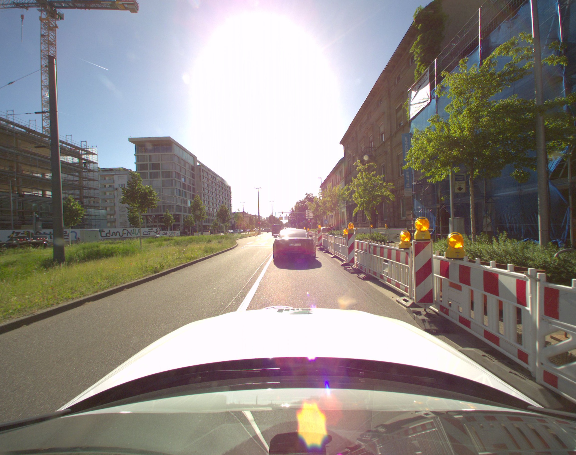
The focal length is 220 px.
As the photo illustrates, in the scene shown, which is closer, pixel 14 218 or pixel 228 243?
pixel 228 243

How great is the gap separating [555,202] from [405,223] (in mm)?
9963

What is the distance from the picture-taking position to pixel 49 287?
5.44 m

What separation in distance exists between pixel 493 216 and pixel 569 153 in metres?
4.74

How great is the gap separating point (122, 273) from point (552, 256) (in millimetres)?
10725

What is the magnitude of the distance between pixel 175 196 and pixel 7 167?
43.2m

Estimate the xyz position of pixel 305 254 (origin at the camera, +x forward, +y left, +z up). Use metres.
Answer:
(8.77, -0.53, -1.11)

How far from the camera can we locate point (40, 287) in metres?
5.40

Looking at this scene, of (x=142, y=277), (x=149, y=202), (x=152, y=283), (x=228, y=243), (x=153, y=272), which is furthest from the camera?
(x=228, y=243)

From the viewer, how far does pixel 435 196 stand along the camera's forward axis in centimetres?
1171

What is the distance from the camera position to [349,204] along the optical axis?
33402mm

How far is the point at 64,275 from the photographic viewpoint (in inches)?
256

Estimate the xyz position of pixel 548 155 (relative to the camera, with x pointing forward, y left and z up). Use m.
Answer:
(6.28, -7.47, 2.02)

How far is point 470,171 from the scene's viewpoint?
6927 millimetres

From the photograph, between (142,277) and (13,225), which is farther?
(13,225)

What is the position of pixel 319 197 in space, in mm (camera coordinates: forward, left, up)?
(37302, -4735, 4967)

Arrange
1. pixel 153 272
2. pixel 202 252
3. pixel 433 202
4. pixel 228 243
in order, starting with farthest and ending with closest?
pixel 228 243 → pixel 433 202 → pixel 202 252 → pixel 153 272

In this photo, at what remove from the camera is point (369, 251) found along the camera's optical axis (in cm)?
627

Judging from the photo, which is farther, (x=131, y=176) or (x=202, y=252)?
(x=131, y=176)

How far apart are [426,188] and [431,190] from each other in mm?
2284

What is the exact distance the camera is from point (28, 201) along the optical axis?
124 feet

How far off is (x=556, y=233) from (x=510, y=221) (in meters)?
1.53

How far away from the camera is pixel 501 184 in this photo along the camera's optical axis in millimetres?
8215
